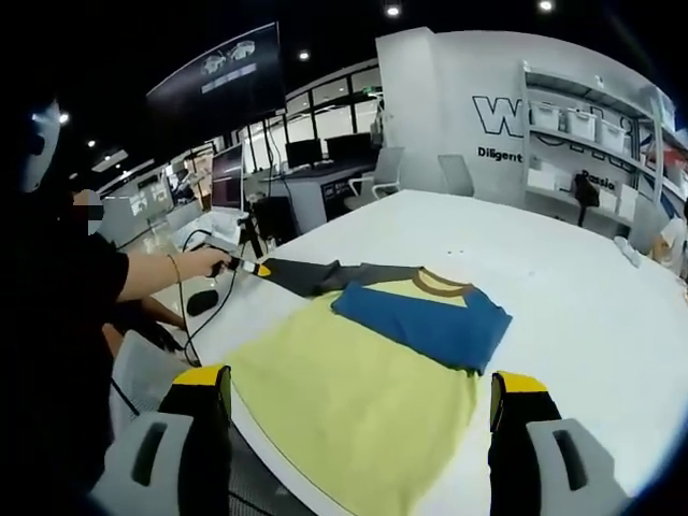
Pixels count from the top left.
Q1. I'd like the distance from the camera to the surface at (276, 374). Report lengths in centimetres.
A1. 31.0 centimetres

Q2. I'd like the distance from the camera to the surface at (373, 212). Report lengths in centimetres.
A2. 90.3 centimetres

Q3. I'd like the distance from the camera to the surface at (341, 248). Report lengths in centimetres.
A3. 65.0 centimetres

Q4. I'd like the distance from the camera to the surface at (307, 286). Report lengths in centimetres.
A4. 50.5 centimetres

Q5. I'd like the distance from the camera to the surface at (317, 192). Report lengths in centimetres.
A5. 219.1 centimetres

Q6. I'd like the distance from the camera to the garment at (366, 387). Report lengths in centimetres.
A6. 28.2 centimetres

